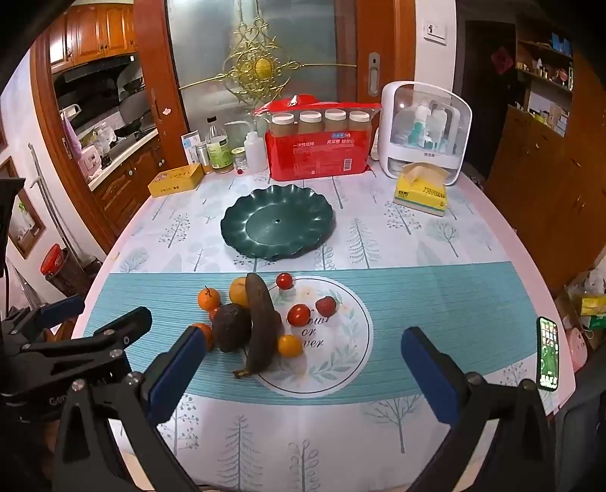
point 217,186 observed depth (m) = 0.647
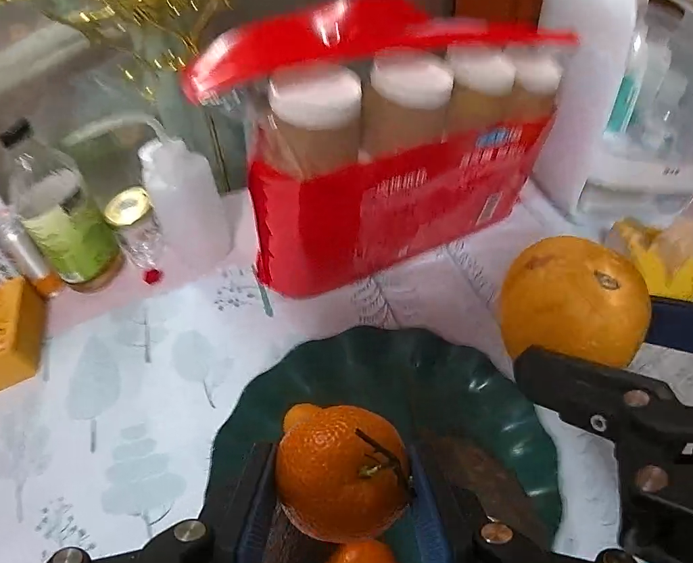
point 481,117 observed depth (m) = 0.287
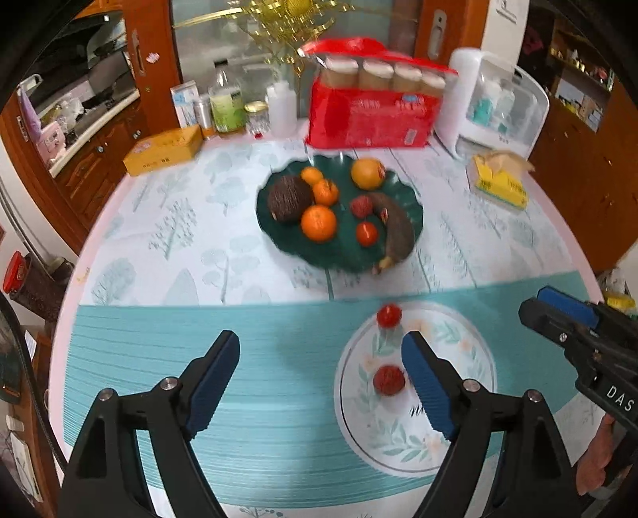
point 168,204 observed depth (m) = 0.367
